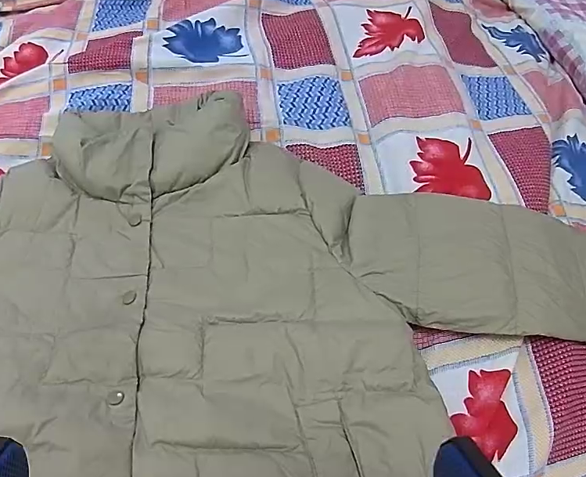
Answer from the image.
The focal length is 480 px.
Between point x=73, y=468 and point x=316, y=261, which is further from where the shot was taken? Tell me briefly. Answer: Point x=316, y=261, by depth.
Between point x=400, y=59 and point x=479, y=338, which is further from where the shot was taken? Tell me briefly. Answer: Point x=400, y=59, by depth.
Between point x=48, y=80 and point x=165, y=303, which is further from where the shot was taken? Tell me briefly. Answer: Point x=48, y=80, by depth.
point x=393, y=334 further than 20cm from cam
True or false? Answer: True.
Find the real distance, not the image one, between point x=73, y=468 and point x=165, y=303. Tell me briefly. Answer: Around 17.4cm.
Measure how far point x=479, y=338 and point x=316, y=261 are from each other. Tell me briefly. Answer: 17.8cm
